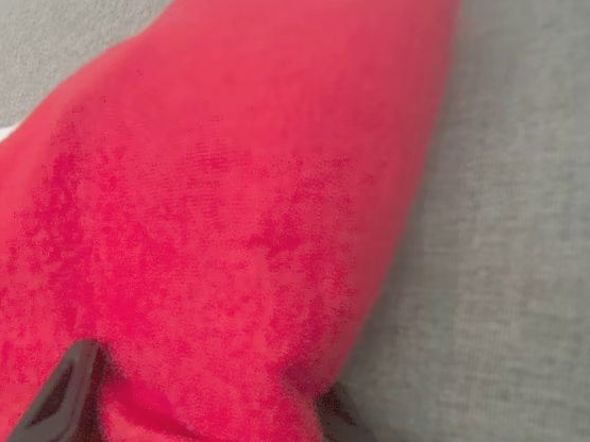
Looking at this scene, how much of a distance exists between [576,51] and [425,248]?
0.034 metres

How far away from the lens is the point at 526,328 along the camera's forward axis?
0.250 feet

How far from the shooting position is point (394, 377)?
8.4cm

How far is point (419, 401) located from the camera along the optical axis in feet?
0.264

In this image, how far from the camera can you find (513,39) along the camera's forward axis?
9.4 centimetres

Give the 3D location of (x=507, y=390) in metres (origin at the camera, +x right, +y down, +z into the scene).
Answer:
(0.028, 0.023, 0.074)

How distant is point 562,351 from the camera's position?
0.073 metres

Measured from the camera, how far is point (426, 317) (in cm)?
8.5

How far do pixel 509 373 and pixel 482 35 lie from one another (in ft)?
0.182

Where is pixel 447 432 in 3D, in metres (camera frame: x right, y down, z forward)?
(0.022, 0.030, 0.076)

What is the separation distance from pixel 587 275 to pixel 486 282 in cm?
1.2

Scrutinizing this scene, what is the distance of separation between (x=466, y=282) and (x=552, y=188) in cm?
1.7

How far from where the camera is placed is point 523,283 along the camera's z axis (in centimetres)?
7.9

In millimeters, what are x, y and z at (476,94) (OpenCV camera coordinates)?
(28, -20, 95)

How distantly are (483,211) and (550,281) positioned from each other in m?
0.014

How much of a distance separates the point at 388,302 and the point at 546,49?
0.143 ft

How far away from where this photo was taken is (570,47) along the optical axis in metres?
0.088

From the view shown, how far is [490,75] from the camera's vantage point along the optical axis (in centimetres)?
9.4
